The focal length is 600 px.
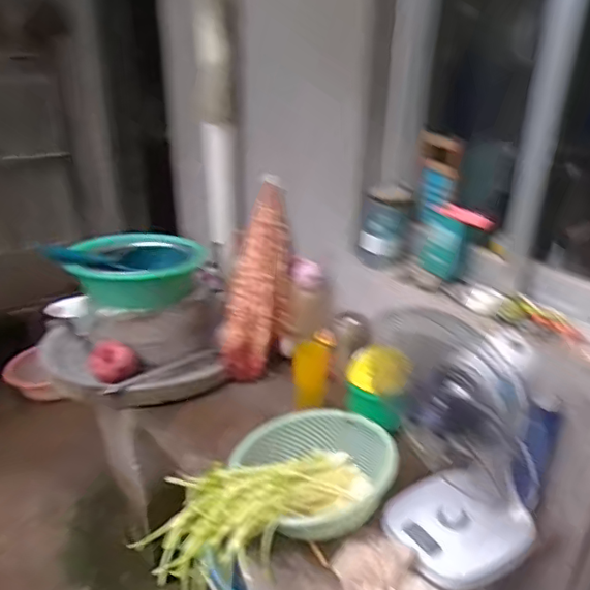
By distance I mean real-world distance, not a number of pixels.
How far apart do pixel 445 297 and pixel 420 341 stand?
385 millimetres

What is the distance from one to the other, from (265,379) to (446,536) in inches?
29.12

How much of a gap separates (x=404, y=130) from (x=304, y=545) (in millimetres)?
939

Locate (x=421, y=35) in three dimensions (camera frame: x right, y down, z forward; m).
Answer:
(0.283, -0.565, 1.359)

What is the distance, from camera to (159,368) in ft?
4.997

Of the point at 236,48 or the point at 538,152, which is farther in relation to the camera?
the point at 236,48

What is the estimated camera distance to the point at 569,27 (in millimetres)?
1037

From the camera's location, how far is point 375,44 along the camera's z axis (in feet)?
4.363

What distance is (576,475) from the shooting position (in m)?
1.035

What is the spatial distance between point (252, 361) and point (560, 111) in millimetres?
927

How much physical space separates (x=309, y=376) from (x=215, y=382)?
268 mm

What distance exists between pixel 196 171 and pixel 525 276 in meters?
1.247

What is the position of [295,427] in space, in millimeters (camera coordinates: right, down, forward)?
(2, 271, 1201)

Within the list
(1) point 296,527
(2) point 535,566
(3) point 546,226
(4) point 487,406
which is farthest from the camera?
(3) point 546,226

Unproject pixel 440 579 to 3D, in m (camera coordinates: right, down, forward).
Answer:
(0.240, 0.470, 0.924)

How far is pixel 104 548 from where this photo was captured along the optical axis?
1.833 metres

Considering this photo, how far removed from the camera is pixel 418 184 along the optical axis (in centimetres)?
136.7

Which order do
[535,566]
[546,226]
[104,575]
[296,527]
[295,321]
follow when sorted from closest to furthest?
[296,527] → [535,566] → [546,226] → [295,321] → [104,575]

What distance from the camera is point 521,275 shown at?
121.4cm

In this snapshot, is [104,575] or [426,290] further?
[104,575]

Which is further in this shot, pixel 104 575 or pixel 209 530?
pixel 104 575

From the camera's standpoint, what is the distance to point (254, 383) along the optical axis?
1593mm

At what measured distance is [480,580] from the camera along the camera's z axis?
936mm
